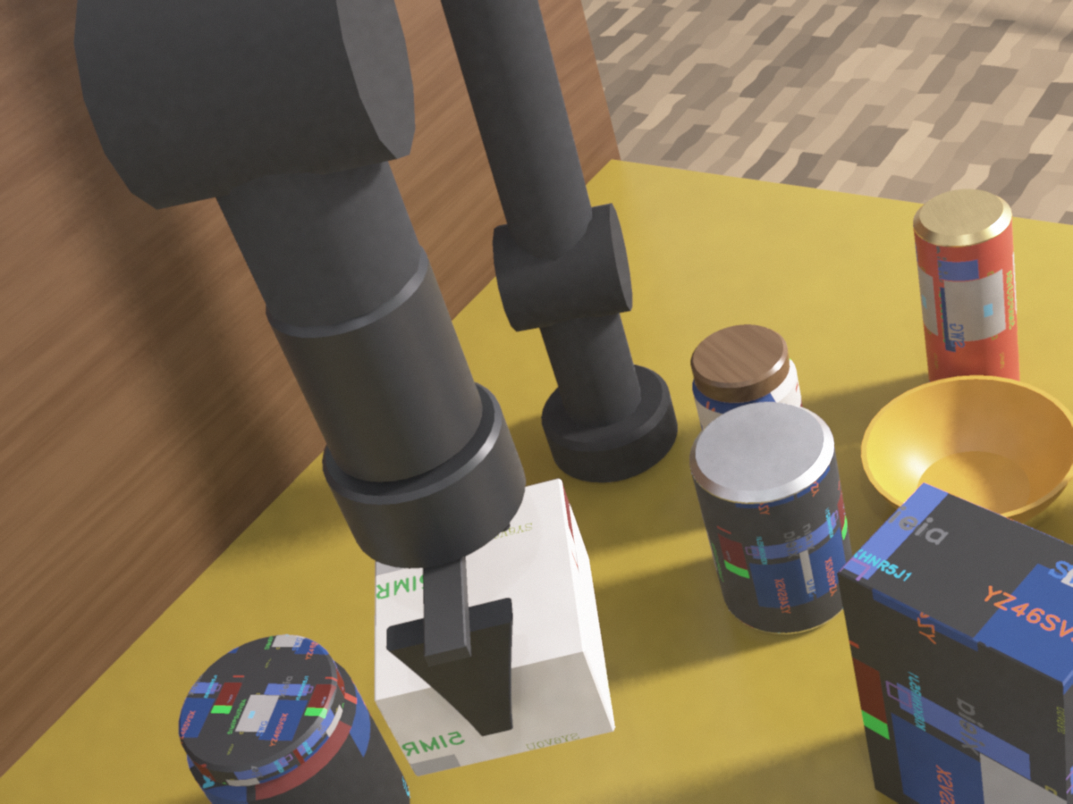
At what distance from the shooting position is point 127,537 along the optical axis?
86.8cm

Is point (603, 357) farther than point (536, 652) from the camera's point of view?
Yes

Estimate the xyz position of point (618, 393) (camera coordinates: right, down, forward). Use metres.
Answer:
(0.050, -0.005, 0.866)

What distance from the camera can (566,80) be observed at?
3.666ft

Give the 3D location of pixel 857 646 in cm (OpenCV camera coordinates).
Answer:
(13.8, 10.5, 60.6)

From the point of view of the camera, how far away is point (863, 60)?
8.772ft

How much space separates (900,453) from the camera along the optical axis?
0.823 m

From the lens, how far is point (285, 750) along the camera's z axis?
25.48 inches

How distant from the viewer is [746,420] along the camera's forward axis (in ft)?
2.418

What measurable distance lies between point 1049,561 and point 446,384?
0.272 metres

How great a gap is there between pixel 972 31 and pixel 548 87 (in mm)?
2133

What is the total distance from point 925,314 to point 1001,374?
59 mm

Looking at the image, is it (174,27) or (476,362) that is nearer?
(174,27)

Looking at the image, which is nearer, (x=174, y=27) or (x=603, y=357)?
(x=174, y=27)

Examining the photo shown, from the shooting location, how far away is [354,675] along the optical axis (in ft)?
2.696

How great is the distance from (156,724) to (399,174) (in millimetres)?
405

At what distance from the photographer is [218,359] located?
895 mm
